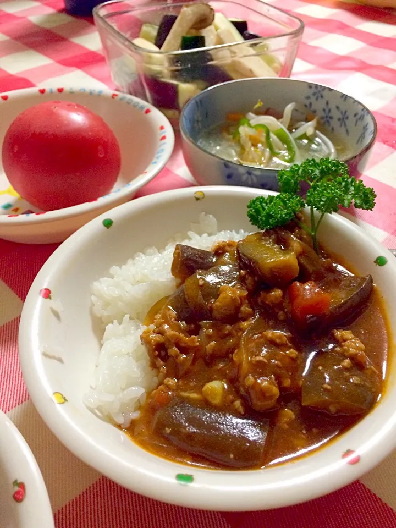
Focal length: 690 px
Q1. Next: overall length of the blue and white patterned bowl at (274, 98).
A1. 12.5cm

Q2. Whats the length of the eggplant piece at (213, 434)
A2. 4.8cm

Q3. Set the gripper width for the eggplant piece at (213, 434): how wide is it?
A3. 2.1cm

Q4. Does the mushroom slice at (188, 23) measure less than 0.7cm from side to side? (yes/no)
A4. no

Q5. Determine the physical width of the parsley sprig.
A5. 5.8cm

